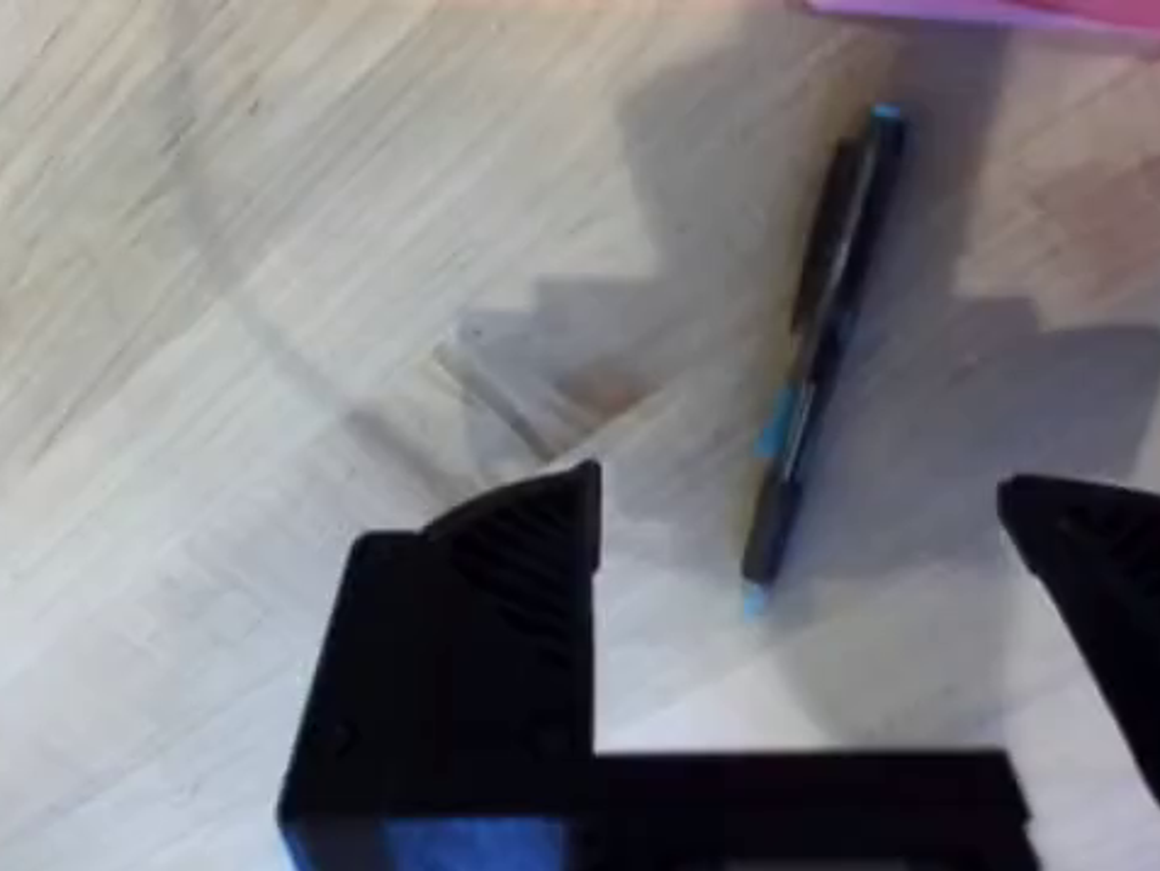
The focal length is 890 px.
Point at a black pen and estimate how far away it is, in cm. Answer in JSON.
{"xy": [864, 169], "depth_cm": 21.1}
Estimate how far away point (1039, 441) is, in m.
0.24
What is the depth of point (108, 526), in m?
0.27
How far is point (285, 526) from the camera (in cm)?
27.0
